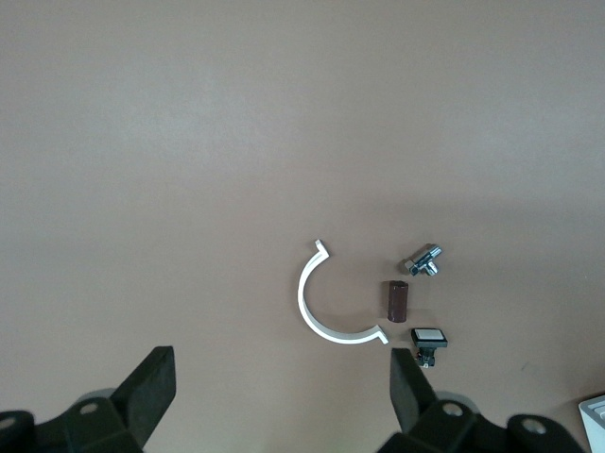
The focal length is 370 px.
<question>How far in front of the tool tip does the white curved clamp seen at <338, 337> sit along the gripper's pointing direction, ignoring sideways offset, in m? Just the number.</question>
<answer>0.419</answer>
<question>Give the horizontal offset in the image from the fingertips to the white curved clamp seen at <338, 337>. Report lengths in m. Just the number. Positive means right.</question>
<answer>+0.064</answer>
